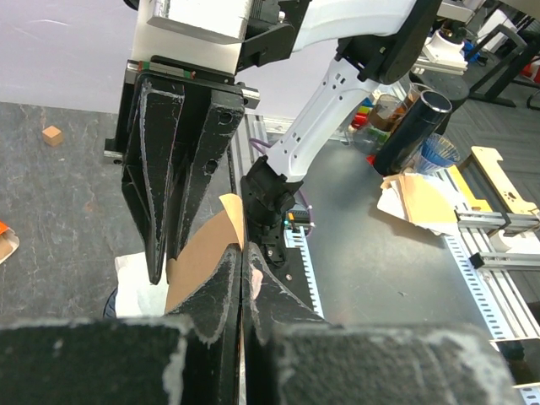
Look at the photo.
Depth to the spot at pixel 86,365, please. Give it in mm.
30mm.

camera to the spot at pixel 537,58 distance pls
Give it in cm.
361.4cm.

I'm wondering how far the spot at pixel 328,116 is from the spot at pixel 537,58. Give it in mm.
4131mm.

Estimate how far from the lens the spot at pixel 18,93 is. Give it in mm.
744mm.

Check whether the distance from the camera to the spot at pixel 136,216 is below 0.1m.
No.

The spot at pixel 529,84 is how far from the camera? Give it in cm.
381.2cm.

